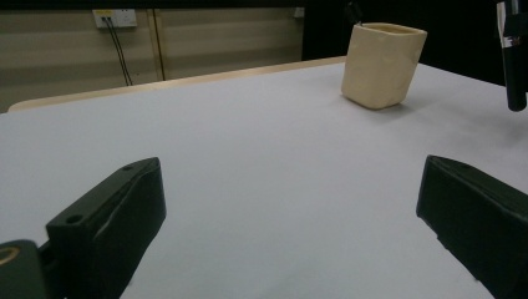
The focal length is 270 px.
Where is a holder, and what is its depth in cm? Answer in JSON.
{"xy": [381, 64], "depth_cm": 36.1}
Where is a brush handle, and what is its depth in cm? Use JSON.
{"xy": [513, 61], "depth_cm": 30.6}
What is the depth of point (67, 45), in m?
1.153
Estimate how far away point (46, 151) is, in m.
0.275
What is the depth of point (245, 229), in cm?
20.5
